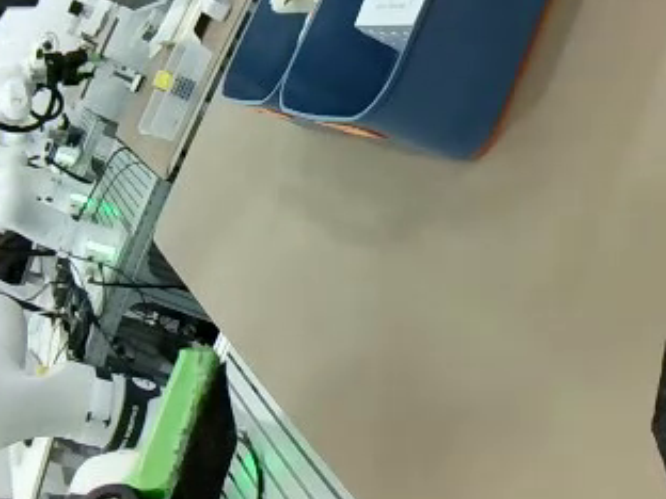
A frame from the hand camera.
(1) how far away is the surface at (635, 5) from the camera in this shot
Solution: About 17.3 inches
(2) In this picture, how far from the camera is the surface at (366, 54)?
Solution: About 26.4 inches
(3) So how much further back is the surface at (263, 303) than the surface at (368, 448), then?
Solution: About 9.0 inches
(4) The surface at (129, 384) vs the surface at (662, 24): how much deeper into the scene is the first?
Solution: About 26.1 inches
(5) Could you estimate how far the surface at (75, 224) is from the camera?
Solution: About 85.7 inches
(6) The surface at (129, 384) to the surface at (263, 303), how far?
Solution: About 16.4 inches
